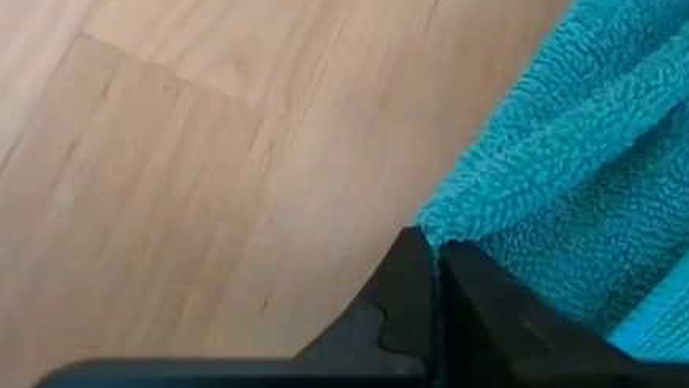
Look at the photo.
[request] For this image, determine the depth of the spot at pixel (282, 382). Give it in metres.
[reply] It's roughly 0.037 m from the lens.
[request] please estimate depth for the spot at pixel (529, 129)
Give it in metres.
[reply] I'd estimate 0.116 m.
[request] Estimate how far from the lens the spot at pixel (401, 53) is. Give it in metres.
[reply] Estimated at 0.118 m.
[request] Tell me the distance from the viewpoint to the spot at pixel (566, 148). Give it in metres.
[reply] Somewhere near 0.111 m.
[request] The spot at pixel (602, 341) vs the spot at pixel (160, 16): is the first one farther from the camera?
[reply] no
[request] If I'm looking through this camera, how far away is the spot at pixel (368, 16), in metres?
[reply] Around 0.117 m.
[request] From the spot at pixel (401, 53), how far is the spot at pixel (160, 16), in metres?
[reply] About 0.053 m.
